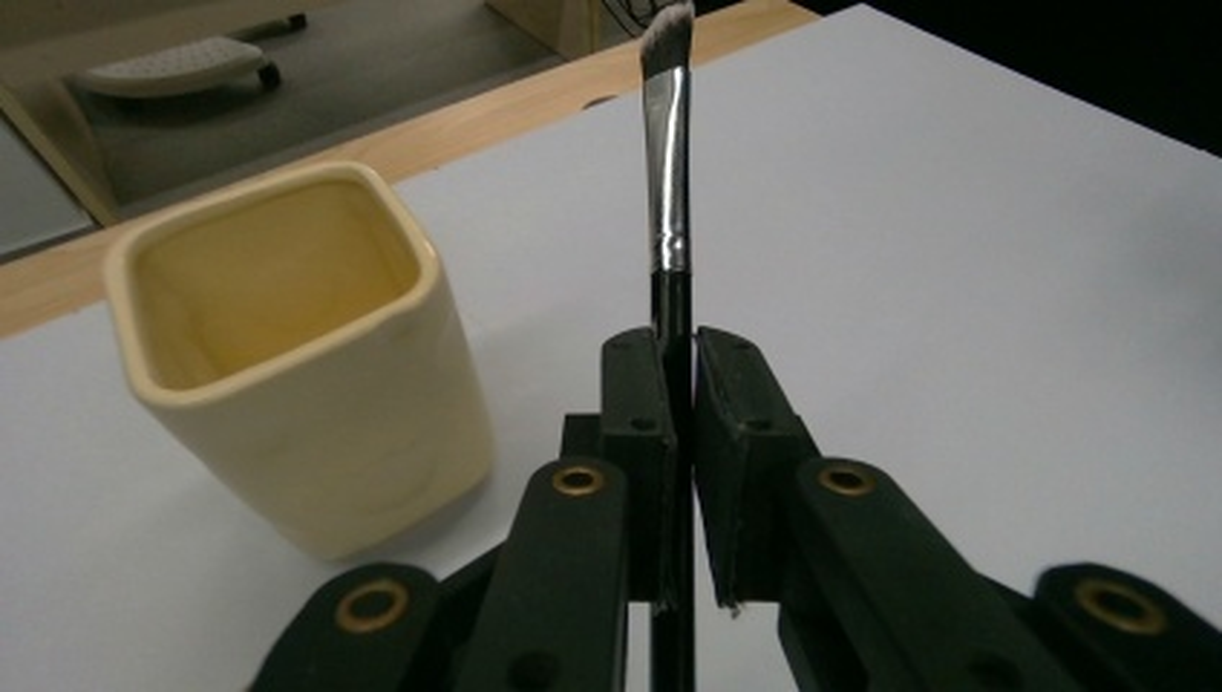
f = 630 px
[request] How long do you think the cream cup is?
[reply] 13.0 cm
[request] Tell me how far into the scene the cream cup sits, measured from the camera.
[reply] 15.5 cm
